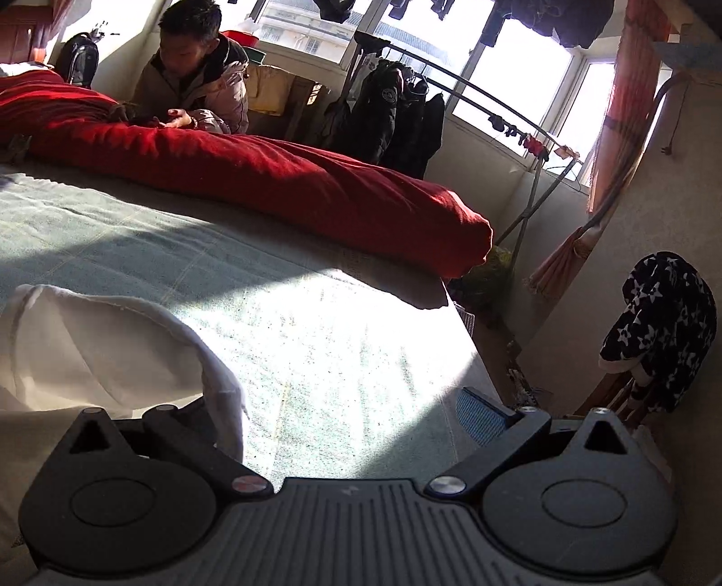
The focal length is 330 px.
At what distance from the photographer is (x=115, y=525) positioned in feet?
0.123

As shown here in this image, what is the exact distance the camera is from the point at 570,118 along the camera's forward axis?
1.919 m

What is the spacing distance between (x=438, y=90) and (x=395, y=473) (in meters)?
2.399

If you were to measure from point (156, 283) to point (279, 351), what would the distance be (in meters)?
0.170

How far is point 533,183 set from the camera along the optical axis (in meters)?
2.028

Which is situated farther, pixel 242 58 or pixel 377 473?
pixel 242 58

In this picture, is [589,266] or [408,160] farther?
[408,160]

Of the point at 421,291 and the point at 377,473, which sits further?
the point at 421,291

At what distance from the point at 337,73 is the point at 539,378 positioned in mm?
2214

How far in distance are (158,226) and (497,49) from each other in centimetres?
264.3

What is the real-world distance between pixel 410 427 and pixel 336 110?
1.852 meters

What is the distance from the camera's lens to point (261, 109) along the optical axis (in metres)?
1.461

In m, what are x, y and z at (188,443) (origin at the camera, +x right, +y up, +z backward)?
(-0.039, -0.032, -0.070)

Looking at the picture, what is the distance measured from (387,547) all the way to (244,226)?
583 millimetres

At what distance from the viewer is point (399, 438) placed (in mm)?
323

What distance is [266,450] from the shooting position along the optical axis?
0.826 ft

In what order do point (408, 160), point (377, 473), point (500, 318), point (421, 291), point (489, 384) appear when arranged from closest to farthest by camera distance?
point (377, 473) < point (489, 384) < point (421, 291) < point (408, 160) < point (500, 318)

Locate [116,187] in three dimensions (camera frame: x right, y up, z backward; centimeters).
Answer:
(-44.7, 23.3, -49.6)

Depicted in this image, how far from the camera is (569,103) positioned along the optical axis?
1.886 meters

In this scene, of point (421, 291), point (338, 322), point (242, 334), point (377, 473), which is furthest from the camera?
point (421, 291)

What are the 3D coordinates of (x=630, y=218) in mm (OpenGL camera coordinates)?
(1281, 416, -1093)

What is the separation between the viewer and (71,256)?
0.308 meters

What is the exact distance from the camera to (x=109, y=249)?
354 millimetres
